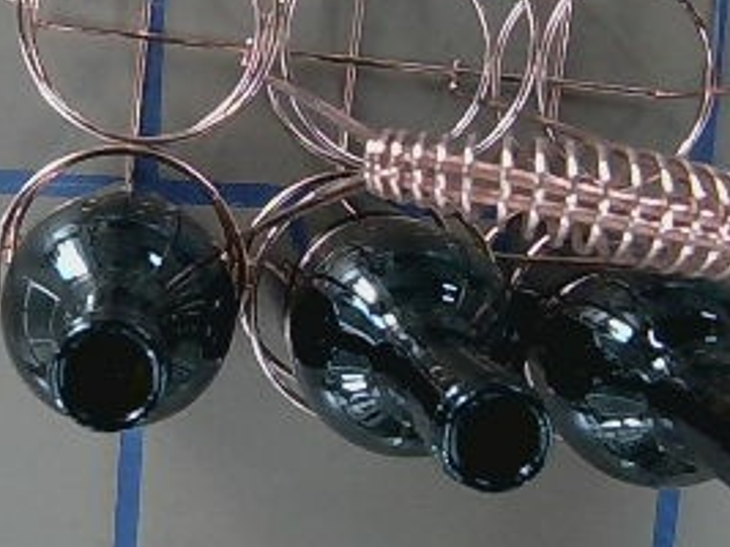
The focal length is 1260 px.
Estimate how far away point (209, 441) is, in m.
0.546
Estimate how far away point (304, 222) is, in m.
0.472
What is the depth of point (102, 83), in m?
0.527
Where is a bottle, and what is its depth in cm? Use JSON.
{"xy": [118, 291], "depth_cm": 34.6}
